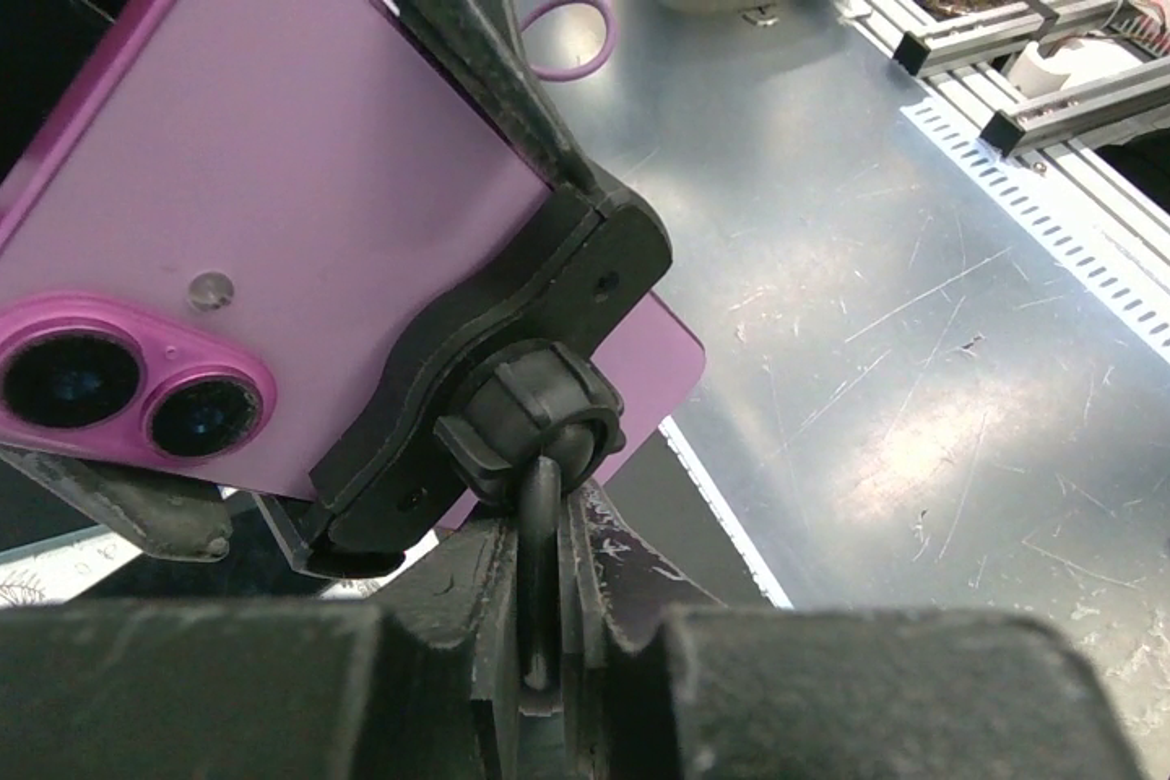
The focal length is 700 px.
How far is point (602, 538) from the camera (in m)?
0.100
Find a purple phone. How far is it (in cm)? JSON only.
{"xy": [260, 187], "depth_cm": 8.4}
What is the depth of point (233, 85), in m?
0.076
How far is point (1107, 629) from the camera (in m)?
0.367
